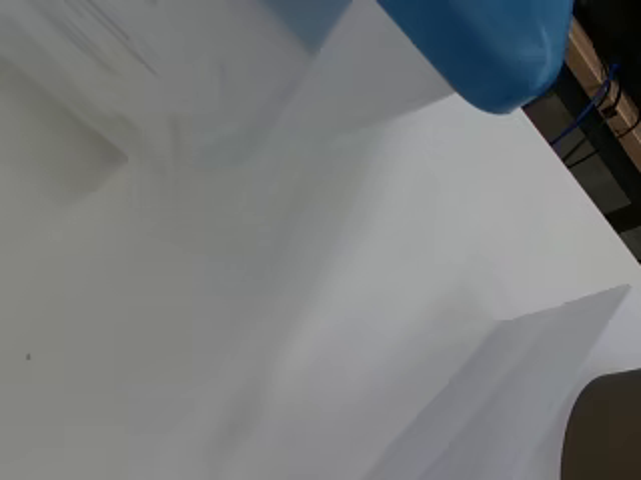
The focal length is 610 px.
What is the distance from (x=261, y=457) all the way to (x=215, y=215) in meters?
0.131

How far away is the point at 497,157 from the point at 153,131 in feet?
1.121

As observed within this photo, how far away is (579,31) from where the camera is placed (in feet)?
3.390

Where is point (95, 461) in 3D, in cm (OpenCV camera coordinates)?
(-9.6, 9.4, 25.9)

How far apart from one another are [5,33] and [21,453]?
193 mm

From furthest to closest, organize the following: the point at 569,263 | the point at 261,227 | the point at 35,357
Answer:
the point at 569,263 → the point at 261,227 → the point at 35,357

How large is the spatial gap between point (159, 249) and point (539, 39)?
0.216m

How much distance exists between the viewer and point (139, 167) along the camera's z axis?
317 mm

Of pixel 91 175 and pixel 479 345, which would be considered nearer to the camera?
pixel 91 175

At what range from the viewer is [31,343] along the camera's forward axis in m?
0.259

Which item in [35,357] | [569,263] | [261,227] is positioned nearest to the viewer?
[35,357]

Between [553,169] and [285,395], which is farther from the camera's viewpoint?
[553,169]

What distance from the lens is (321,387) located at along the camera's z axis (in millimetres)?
349

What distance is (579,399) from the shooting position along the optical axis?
324mm

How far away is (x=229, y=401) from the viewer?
0.309 m

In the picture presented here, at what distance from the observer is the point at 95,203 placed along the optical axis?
29.6 centimetres

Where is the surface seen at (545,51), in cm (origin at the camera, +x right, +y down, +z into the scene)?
(5.6, -4.7, 15.3)

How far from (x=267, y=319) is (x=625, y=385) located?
0.614ft

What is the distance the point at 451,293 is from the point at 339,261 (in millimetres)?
111

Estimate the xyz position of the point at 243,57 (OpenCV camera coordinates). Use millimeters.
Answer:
(-51, -117, 388)

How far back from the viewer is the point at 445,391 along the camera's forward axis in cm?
41.5

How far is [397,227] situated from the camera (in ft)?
1.435

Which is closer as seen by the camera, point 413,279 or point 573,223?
point 413,279
